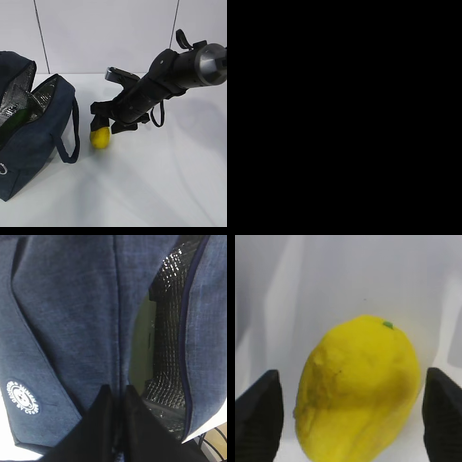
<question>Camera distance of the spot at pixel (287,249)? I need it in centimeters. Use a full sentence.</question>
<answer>Looking through the camera, the spot at pixel (287,249) is about 18.4 centimeters away.</answer>
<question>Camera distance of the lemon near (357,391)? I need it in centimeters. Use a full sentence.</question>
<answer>Looking through the camera, the lemon near (357,391) is about 12.5 centimeters away.</answer>
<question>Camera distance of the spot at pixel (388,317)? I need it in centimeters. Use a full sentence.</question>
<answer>Looking through the camera, the spot at pixel (388,317) is about 15.7 centimeters away.</answer>
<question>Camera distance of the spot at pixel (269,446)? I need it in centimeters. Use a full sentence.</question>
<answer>Looking through the camera, the spot at pixel (269,446) is about 10.5 centimeters away.</answer>
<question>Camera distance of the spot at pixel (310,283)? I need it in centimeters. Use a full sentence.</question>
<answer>Looking through the camera, the spot at pixel (310,283) is about 17.8 centimeters away.</answer>
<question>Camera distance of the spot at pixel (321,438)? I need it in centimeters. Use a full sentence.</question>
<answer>Looking through the camera, the spot at pixel (321,438) is about 13.1 centimeters away.</answer>
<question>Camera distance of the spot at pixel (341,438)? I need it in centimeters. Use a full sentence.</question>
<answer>The image puts the spot at pixel (341,438) at a depth of 12.8 centimeters.</answer>
